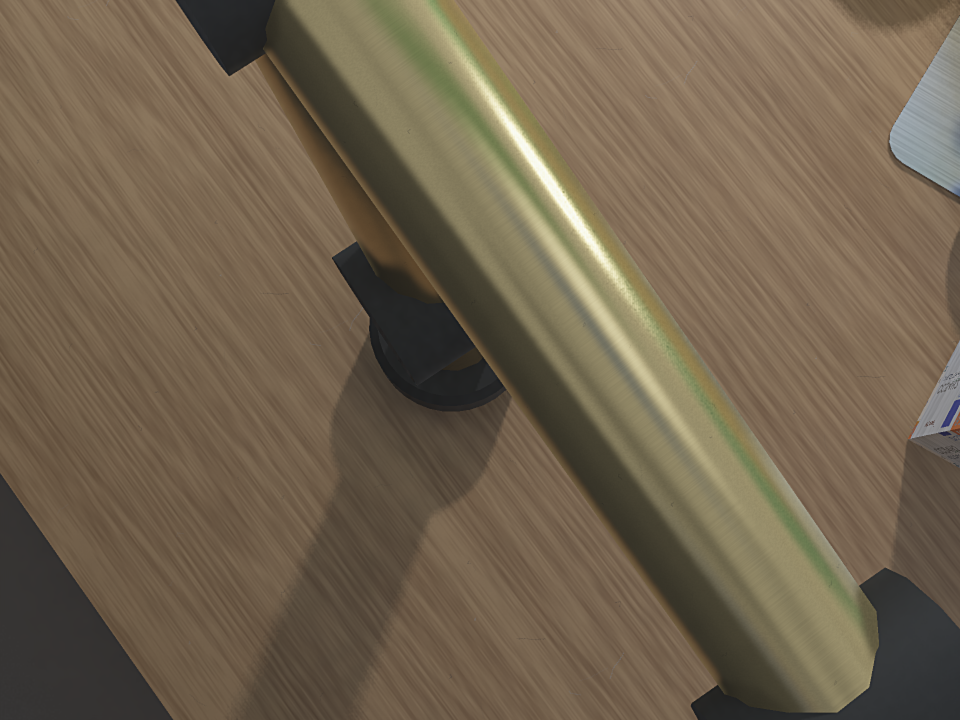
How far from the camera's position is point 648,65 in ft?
1.970

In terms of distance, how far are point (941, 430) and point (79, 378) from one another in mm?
379

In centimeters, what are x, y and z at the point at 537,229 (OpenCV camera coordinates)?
(1.2, -2.8, 27.3)

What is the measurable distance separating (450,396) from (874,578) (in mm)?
260

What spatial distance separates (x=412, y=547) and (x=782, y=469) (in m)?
0.170

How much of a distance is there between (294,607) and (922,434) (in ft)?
0.941

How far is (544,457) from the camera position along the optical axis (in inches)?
22.69

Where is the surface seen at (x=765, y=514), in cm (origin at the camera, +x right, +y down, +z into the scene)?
(6.4, 3.4, 28.5)

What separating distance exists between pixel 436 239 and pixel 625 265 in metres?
0.043

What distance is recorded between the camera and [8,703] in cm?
41.8

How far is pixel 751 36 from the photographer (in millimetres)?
602

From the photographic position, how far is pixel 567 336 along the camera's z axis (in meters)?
0.275

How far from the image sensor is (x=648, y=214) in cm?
59.1

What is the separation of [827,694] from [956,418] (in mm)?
271

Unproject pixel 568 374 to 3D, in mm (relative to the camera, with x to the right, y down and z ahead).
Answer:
(19, 3, 278)

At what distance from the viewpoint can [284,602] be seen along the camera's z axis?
1.862ft

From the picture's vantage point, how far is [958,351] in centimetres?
57.5

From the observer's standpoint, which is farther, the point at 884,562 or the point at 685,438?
the point at 884,562

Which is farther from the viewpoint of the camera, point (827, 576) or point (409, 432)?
point (409, 432)

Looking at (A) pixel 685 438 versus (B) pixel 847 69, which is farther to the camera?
(B) pixel 847 69

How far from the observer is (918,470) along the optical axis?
1.889ft
